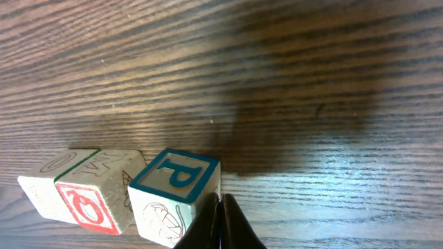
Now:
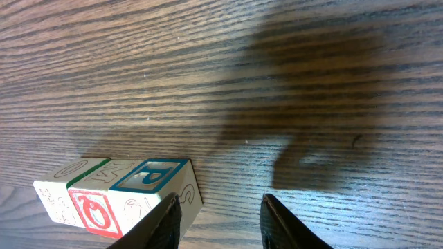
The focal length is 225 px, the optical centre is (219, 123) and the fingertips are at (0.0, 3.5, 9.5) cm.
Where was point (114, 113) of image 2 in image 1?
[80, 102]
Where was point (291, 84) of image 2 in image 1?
[247, 55]
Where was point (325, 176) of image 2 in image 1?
[293, 151]
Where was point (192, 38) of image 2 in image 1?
[142, 15]
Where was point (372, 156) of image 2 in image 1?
[337, 126]
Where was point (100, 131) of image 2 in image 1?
[70, 123]
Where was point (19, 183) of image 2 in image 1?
[4, 183]
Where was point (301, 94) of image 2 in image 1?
[259, 65]
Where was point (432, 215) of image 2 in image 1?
[400, 181]
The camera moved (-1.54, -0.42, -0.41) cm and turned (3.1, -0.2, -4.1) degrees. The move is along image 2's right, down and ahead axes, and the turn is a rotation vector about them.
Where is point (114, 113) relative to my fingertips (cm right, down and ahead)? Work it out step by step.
Same point in image 1: (80, 102)
Lens distortion: small
With the camera's turn undone = (80, 102) rotated by (-3.1, 0.2, 4.1) degrees = (83, 104)
Shift in x = 83 - 114 = -31 px
Pixels from centre = 83 - 219 = -136 px
Depth = (focal length * move right - pixels from centre * move ahead) / shift = (225 * (-1.54) - (-136) * (-0.41)) / (-31) = (-346.5 - 55.76) / (-31) = -402.26 / (-31) = 13.0 cm
Right of the camera = (x - centre x) * depth / focal length = (114 - 219) * 13.0 / 225 = -6.1 cm
Down from the camera = (y - centre y) * depth / focal length = (113 - 123) * 13.0 / 225 = -0.6 cm
Offset = (right, down, depth) - fingertips = (-6.1, -0.6, 13.0) - (0.0, 3.5, 9.5) = (-6.1, -4.1, 3.5) cm
Would the fingertips close on that exact spot? no
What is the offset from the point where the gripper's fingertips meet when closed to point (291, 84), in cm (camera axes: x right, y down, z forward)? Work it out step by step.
Same point in image 1: (247, 55)
Lens distortion: small
With the camera's turn undone = (247, 55) rotated by (-3.1, 0.2, 4.1) degrees = (252, 70)
Shift in x = 252 - 291 = -39 px
Pixels from centre = 252 - 219 = 33 px
Depth = (focal length * move right - pixels from centre * move ahead) / shift = (225 * (-1.54) - 33 * (-0.41)) / (-39) = (-346.5 - (-13.53)) / (-39) = -332.97 / (-39) = 8.5 cm
Right of the camera = (x - centre x) * depth / focal length = (291 - 219) * 8.5 / 225 = 2.7 cm
Down from the camera = (y - centre y) * depth / focal length = (84 - 123) * 8.5 / 225 = -1.5 cm
Offset = (right, down, depth) - fingertips = (2.7, -1.5, 8.5) - (0.0, 3.5, 9.5) = (2.7, -5.0, -1.0) cm
Would the fingertips close on that exact spot? no
